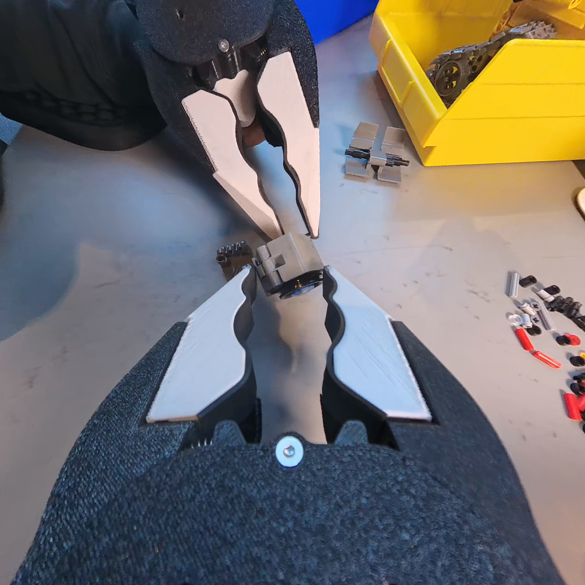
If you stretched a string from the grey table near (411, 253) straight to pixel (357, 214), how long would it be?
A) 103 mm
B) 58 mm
B
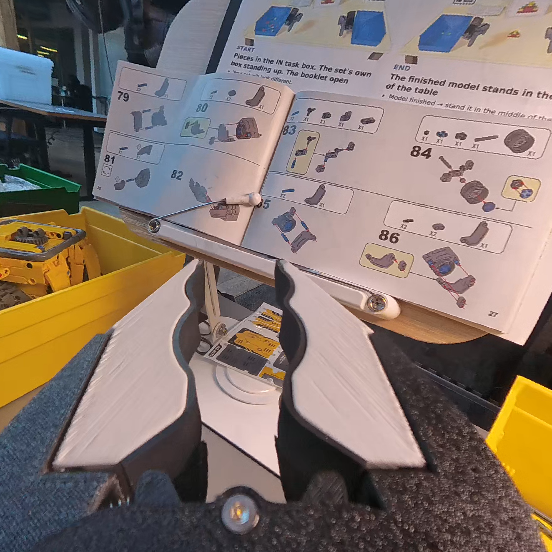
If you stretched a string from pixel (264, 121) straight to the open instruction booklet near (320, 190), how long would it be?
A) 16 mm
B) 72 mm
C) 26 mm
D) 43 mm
B
